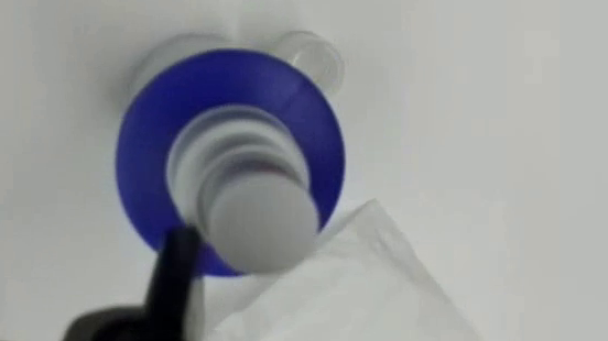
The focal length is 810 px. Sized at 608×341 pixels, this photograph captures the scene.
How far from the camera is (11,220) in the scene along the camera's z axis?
0.304 meters

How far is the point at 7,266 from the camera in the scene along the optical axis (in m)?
0.308

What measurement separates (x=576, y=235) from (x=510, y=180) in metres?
0.040

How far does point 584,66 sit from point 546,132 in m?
0.030

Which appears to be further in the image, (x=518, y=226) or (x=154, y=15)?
(x=518, y=226)

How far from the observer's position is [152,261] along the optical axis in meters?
0.317

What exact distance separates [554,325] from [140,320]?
0.898 feet

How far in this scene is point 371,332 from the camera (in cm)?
33.8

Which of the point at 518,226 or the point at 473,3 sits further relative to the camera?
the point at 518,226

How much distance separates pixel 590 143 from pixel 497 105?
0.147 feet

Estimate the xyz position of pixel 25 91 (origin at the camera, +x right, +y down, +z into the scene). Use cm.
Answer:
(-10.3, -2.9, 29.5)

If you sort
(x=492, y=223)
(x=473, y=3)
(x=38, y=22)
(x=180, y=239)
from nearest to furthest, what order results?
(x=180, y=239)
(x=38, y=22)
(x=473, y=3)
(x=492, y=223)

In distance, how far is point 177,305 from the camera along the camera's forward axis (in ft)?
0.412

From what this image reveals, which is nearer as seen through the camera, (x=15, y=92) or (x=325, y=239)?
(x=15, y=92)

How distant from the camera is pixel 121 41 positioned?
0.297m

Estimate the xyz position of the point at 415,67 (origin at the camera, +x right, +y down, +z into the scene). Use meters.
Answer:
(0.043, -0.040, 0.319)

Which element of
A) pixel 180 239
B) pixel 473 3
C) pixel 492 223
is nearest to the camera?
pixel 180 239

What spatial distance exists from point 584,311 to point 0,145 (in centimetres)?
25.2

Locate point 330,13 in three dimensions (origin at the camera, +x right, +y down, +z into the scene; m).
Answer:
(0.010, -0.060, 0.308)

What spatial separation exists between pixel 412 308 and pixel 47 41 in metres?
0.181

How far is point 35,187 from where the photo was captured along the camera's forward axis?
303 millimetres

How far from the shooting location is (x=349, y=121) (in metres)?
0.319

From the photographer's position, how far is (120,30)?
0.971ft
